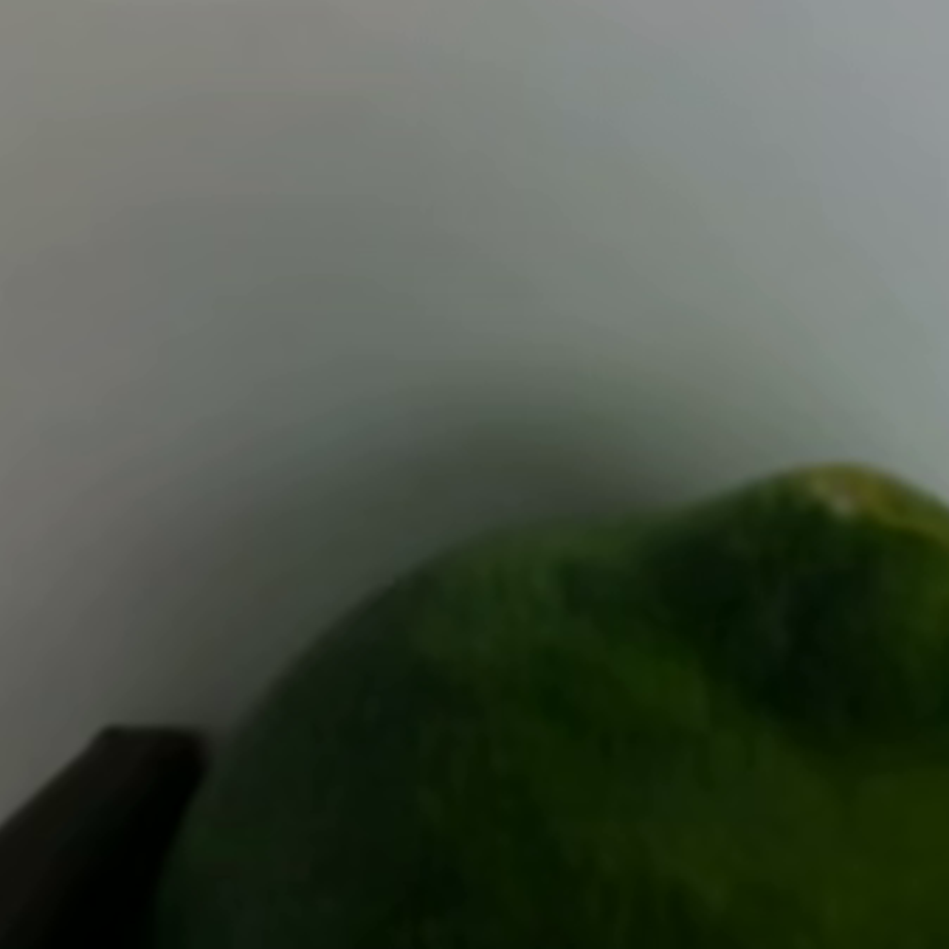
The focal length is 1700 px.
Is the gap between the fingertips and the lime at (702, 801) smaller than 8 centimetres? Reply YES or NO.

YES

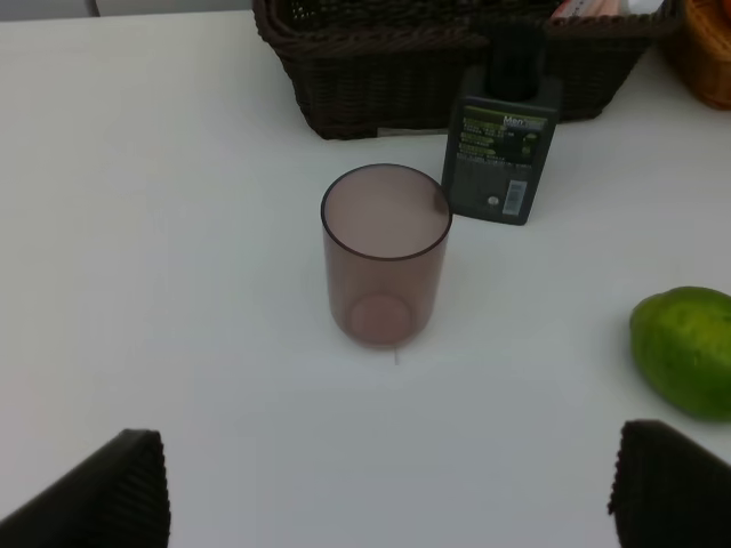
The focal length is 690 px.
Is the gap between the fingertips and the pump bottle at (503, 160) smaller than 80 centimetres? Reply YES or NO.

YES

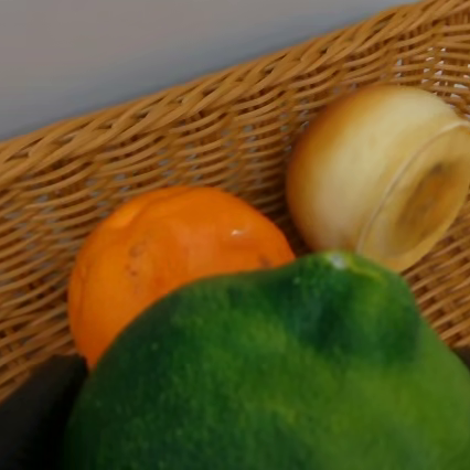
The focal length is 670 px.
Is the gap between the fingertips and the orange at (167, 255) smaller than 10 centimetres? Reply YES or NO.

YES

